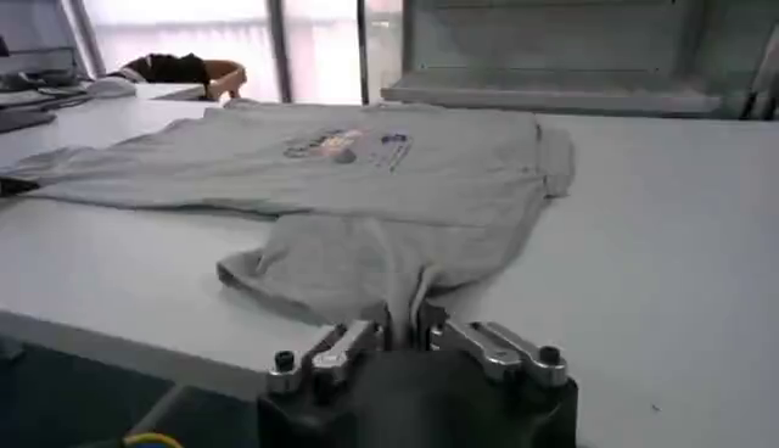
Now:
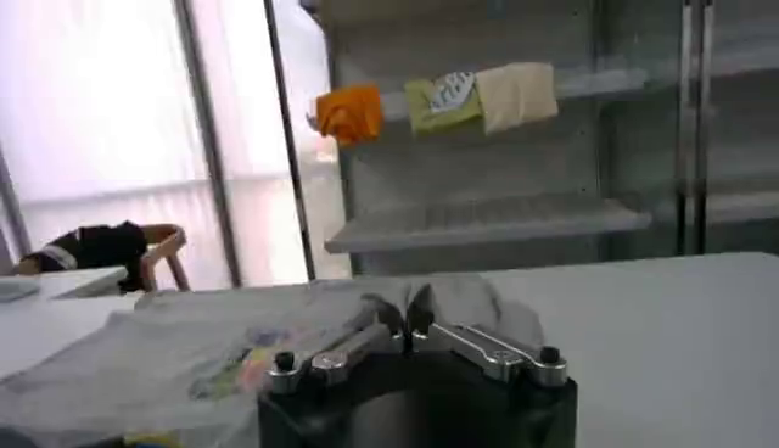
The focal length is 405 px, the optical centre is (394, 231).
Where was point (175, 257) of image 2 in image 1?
[237, 92]
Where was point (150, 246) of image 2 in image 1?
[212, 80]
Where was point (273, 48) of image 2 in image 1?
out of view
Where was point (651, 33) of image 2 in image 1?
out of view
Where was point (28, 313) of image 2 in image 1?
[135, 105]
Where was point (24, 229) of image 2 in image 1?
[98, 49]
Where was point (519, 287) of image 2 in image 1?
[563, 126]
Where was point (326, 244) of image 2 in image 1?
[383, 91]
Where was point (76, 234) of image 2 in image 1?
[147, 60]
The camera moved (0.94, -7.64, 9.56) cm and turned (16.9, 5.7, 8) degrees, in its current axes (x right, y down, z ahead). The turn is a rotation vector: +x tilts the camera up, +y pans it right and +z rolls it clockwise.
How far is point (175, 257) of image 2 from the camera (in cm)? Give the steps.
Match in image 1: (237, 92)
Lens distortion: small
Corrected for the turn = (237, 92) rotated by (-16.9, -5.7, -8) degrees = (188, 238)
Disparity in y = 238 - 257 = -19 px
Pixels from centre = 238 - 231 = 7 px
Depth = (focal length * move down - pixels from centre * move ahead) / disparity = (405 * (-7.64) - 7 * 9.56) / (-19) = (-3094.2 - 66.92) / (-19) = -3161.12 / (-19) = 166.4 cm
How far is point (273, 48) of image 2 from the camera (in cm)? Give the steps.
Match in image 1: out of view, so can't triangulate
Depth ≈ 100.6 cm
